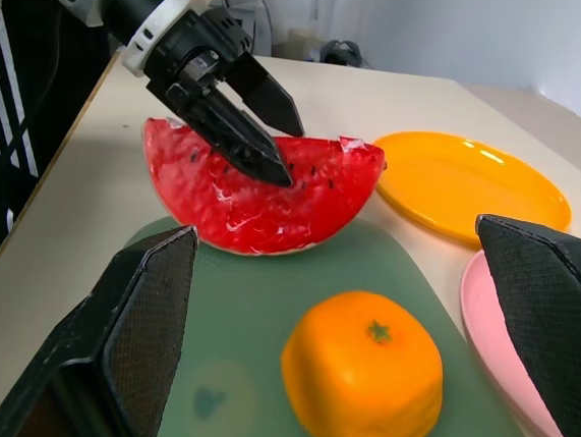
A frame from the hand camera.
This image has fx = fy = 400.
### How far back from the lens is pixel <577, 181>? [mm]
About 477 mm.

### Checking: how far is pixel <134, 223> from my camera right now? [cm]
About 30.3 cm.

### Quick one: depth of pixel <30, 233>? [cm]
About 28.0 cm.

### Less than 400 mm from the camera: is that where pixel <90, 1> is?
Yes.

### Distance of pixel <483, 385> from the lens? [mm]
About 224 mm.

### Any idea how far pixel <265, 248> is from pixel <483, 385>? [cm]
About 15.5 cm.

